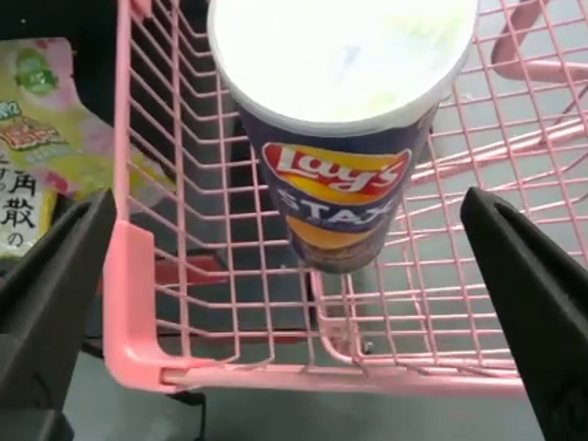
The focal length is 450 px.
Distance from camera to point 422,438: does it exceed 200 cm? Yes or no?
=> no
Nearer to camera: point 55,29, or point 386,193?
=> point 386,193
camera to the can seen at 342,122 distance pls
If something is missing from the image, reply None.
=> 11.3 cm
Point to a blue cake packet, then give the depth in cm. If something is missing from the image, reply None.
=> None
